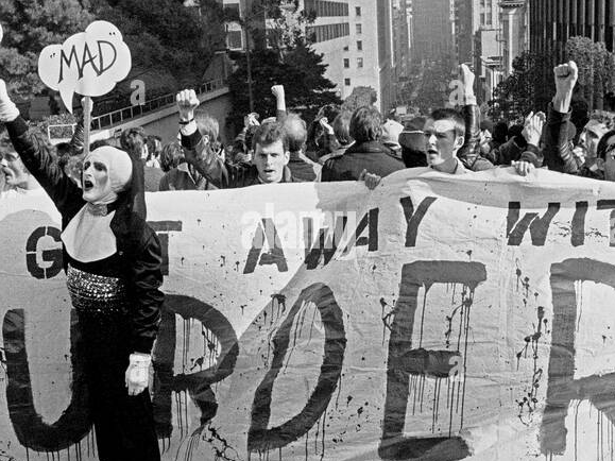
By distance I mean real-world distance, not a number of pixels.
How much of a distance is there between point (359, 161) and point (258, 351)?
1.77 m

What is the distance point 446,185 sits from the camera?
4.72m

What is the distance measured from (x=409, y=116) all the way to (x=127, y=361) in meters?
5.49

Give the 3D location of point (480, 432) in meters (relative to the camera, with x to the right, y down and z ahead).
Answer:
(0.79, 0.92, 4.28)

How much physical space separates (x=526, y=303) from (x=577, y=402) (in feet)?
1.65

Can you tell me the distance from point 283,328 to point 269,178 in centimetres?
172

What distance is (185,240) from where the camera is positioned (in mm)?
4916

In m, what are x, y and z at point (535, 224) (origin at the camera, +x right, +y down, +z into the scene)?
(1.09, -0.03, 4.58)

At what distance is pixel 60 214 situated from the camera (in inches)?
193

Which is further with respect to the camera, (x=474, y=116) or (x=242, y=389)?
(x=474, y=116)

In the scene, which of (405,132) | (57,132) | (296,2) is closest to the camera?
(405,132)

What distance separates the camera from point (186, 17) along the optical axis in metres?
55.0

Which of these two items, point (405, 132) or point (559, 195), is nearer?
point (559, 195)

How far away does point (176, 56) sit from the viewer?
53846 mm

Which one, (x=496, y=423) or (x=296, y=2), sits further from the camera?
(x=296, y=2)

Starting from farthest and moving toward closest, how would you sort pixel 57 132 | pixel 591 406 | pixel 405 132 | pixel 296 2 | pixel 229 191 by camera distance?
pixel 296 2 > pixel 57 132 > pixel 405 132 > pixel 229 191 > pixel 591 406

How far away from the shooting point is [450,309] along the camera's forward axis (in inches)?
176

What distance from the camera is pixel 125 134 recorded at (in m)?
6.82

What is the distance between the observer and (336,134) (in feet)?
32.0

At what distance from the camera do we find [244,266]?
481cm

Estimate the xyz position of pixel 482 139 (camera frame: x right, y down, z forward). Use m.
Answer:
(1.92, -0.99, 10.54)

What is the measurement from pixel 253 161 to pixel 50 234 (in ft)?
8.31

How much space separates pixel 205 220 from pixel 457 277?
1343 mm
